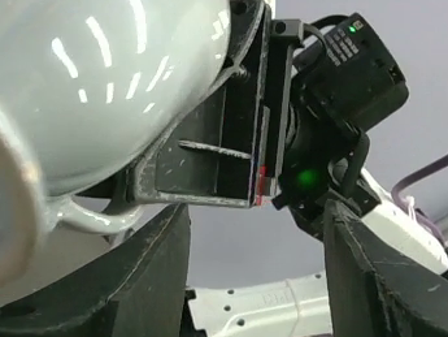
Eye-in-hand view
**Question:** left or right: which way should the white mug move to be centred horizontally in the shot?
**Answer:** Right

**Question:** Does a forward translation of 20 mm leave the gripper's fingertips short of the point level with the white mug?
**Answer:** No

